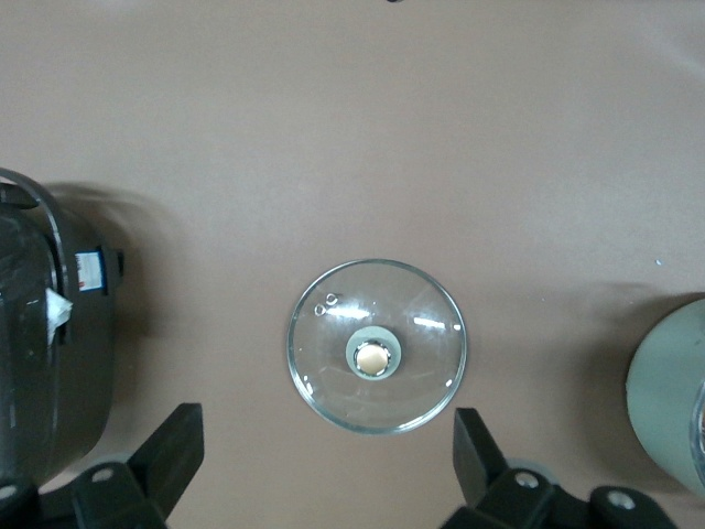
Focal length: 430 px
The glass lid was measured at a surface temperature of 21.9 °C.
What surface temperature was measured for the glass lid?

21.9 °C

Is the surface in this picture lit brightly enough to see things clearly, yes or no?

Yes

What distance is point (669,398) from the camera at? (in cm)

46.1 cm

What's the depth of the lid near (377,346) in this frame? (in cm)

53.3 cm

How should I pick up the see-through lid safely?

Gently, by its center knob

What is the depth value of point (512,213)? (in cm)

55.5 cm

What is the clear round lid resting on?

A plain beige surface

